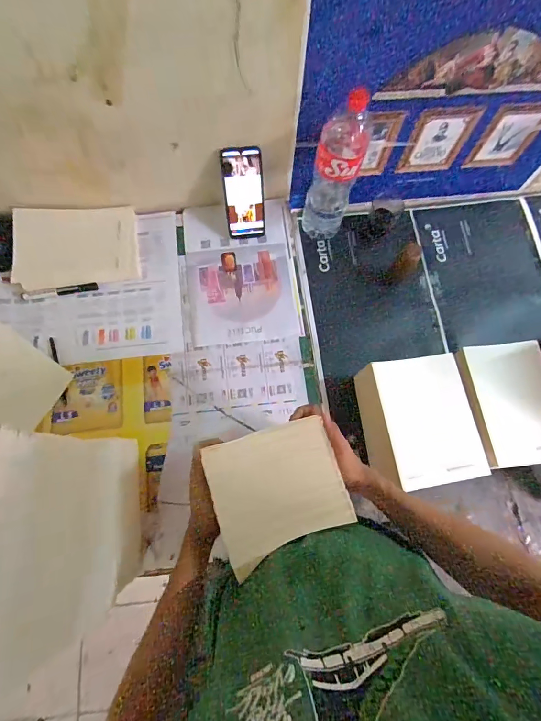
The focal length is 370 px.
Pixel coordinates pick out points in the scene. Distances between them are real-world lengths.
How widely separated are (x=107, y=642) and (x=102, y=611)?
3.8cm

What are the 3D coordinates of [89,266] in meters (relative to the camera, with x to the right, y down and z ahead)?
(-0.386, -0.200, 0.798)

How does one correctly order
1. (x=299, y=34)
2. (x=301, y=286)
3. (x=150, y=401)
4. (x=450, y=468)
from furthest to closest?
(x=301, y=286), (x=150, y=401), (x=450, y=468), (x=299, y=34)

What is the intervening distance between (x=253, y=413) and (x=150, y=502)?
0.241 m

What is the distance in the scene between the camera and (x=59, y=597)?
40.5 centimetres

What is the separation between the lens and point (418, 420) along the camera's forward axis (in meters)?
0.668

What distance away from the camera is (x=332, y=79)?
24.80 inches

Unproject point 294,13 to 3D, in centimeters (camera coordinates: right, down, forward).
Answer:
(3.4, -48.1, 51.6)

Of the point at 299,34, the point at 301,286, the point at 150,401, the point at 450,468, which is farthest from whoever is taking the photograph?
the point at 301,286

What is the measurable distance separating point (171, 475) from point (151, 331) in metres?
0.290

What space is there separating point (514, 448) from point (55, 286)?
1005mm

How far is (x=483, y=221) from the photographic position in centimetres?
91.1

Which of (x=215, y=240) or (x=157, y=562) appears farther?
(x=215, y=240)

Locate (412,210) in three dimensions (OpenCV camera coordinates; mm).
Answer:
(348, -368, 908)

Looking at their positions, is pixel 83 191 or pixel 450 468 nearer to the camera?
pixel 450 468

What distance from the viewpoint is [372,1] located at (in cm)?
54.1

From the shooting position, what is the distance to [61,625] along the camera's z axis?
40.6 centimetres

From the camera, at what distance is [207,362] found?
743 millimetres

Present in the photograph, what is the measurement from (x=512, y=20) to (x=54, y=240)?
893 millimetres

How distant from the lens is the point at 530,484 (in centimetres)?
151.5

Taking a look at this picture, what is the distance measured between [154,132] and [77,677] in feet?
2.676

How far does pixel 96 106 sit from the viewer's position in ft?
2.027

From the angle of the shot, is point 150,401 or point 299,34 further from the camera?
point 150,401
